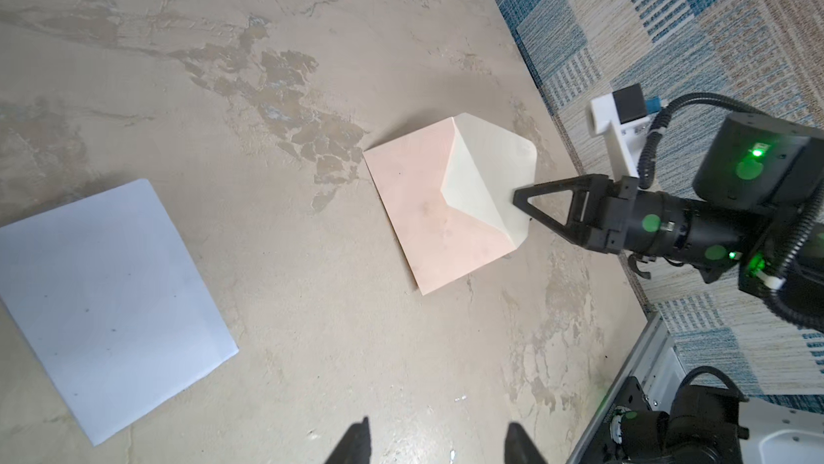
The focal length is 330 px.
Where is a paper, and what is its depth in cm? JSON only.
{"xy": [89, 268], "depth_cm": 20.7}
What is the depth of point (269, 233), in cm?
28.6
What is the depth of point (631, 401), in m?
0.517
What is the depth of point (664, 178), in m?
0.623
